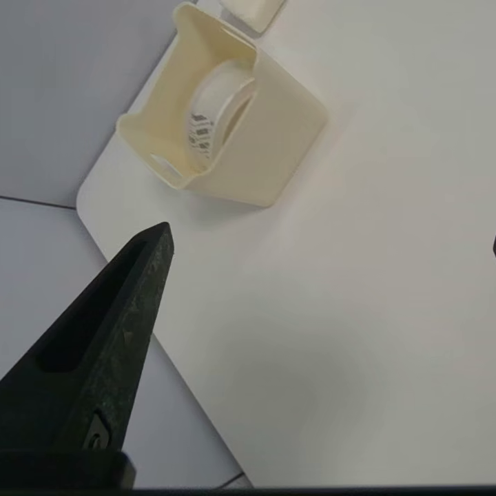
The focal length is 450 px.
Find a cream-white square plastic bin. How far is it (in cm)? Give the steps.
Location: (245, 176)
Edges: (158, 79), (297, 166)
Size in pixels = √((297 − 158)² + (166 − 79)²) = 164 px
Real size ≈ 13.9 cm
Depth = focal length × real size / size in pixels = 450 × 13.9 / 164 = 38.1 cm
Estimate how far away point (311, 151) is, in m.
0.42
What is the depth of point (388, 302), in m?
0.38
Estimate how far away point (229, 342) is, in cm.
45.1
